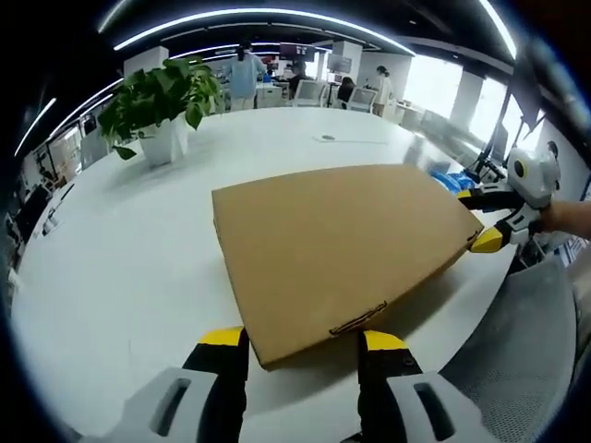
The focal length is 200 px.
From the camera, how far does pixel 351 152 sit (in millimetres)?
484

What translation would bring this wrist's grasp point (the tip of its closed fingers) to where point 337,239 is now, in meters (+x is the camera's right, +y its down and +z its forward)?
(0.024, -0.051, 0.003)

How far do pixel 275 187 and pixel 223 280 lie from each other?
0.126 m

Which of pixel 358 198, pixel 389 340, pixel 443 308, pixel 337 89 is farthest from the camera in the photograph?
pixel 337 89

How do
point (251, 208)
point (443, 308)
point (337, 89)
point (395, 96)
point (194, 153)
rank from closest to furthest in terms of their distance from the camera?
point (251, 208)
point (443, 308)
point (194, 153)
point (337, 89)
point (395, 96)

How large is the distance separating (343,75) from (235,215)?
3.995m

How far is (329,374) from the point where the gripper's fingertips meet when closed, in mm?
85

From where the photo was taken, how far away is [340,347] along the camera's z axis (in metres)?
0.169

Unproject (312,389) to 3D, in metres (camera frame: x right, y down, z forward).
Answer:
(0.007, 0.136, 0.141)

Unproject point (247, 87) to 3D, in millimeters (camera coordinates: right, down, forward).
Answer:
(-756, -2013, 1883)

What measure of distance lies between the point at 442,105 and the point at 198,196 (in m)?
4.851

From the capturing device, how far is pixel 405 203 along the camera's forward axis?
6.57 inches

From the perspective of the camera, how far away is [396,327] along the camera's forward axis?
18.5 centimetres

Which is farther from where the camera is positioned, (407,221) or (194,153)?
(194,153)

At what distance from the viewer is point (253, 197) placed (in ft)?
0.474

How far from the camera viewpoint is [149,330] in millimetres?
150

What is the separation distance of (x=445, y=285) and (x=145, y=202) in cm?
55.2

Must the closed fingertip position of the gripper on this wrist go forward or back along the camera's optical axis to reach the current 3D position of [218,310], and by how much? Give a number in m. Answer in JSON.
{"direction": "forward", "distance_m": 0.060}

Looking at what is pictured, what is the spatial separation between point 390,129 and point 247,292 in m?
1.018

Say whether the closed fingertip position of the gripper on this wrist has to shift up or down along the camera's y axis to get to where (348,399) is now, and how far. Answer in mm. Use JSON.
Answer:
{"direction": "down", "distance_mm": 98}

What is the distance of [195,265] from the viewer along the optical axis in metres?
0.217

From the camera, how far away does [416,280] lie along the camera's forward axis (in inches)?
4.44

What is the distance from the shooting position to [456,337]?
0.562 ft

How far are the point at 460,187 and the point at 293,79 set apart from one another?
8.750ft

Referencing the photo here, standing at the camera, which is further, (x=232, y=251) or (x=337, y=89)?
(x=337, y=89)

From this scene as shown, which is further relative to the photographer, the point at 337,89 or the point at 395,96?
the point at 395,96

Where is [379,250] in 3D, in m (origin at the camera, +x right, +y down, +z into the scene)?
(0.051, 0.007, 0.125)
